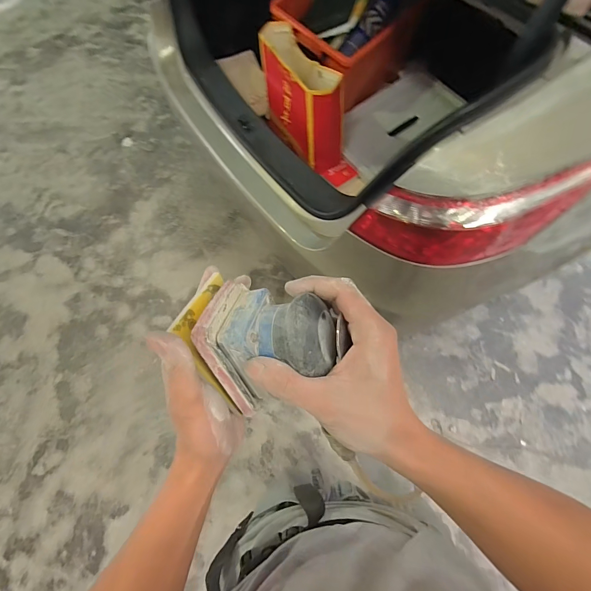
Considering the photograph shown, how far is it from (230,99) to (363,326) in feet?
3.811

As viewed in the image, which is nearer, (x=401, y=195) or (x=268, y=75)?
(x=401, y=195)

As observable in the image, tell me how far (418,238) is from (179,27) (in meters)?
1.151

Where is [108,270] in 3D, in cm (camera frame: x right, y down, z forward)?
(-95.6, -12.7, 172.9)

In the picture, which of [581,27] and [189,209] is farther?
[189,209]

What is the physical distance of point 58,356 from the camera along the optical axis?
5.024 ft

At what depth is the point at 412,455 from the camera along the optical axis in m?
0.231

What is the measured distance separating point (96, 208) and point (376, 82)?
1.540 m

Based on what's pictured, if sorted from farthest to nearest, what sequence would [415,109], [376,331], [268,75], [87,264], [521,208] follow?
[87,264]
[415,109]
[268,75]
[521,208]
[376,331]

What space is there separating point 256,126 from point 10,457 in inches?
62.35

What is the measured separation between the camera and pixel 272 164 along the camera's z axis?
100.9 centimetres

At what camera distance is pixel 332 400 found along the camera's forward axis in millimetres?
225

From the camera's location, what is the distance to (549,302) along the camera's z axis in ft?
5.040

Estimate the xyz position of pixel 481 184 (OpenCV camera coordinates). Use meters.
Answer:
(0.308, -0.185, 0.560)

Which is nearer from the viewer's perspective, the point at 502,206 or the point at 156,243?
the point at 502,206

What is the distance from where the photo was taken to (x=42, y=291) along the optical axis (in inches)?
66.44

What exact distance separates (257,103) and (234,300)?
53.36 inches

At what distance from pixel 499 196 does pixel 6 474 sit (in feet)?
6.151

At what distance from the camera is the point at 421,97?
127.0 cm

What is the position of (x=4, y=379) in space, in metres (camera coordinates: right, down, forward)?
(-1.289, 0.374, 1.496)

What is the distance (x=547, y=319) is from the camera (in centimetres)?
150.7

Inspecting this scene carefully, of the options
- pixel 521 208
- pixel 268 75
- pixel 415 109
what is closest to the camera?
pixel 521 208

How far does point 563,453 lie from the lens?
132.9cm
